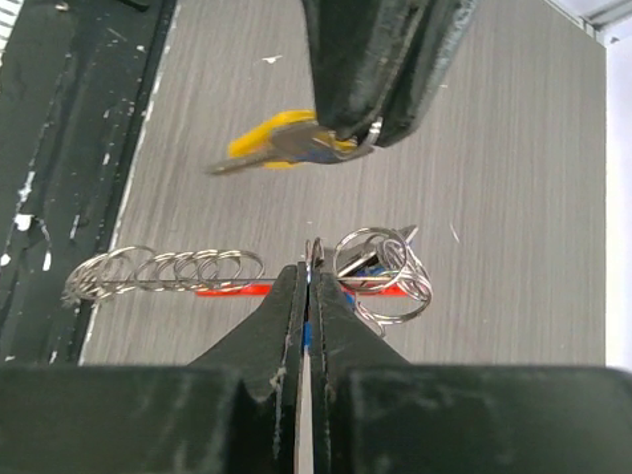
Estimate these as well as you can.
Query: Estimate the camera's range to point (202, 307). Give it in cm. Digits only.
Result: 44.3
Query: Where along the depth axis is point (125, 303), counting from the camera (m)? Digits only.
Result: 0.410
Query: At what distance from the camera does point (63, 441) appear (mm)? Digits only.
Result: 32
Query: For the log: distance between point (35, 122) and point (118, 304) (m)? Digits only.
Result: 0.152
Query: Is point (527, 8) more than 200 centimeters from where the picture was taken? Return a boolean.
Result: False
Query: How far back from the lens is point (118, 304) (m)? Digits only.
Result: 0.407
